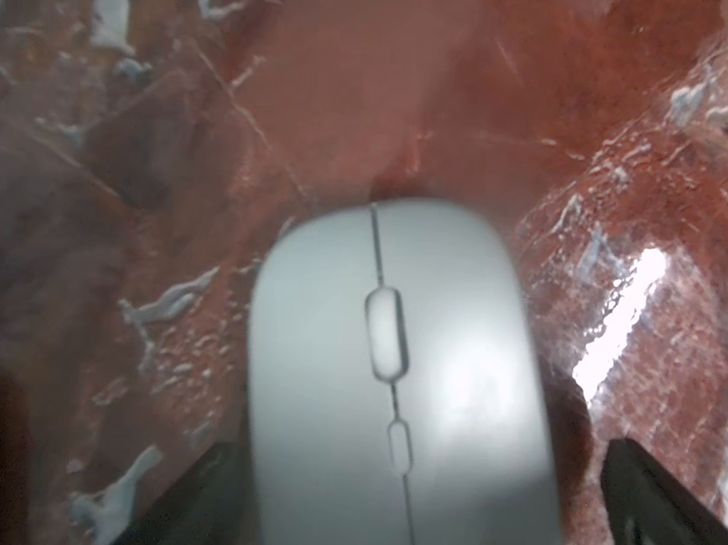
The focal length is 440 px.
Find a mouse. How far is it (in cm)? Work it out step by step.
Location: (403, 454)
Opposite edges: (248, 423), (543, 394)
Apparent span = √((543 − 248)² + (423 − 394)²) = 296 px
True span ≈ 5.7 cm
Depth = focal length × true span ÷ apparent span = 440 × 5.7 ÷ 296 = 8.5 cm
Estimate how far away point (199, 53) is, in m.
0.102
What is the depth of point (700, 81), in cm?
10.7
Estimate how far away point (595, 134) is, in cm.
10.6
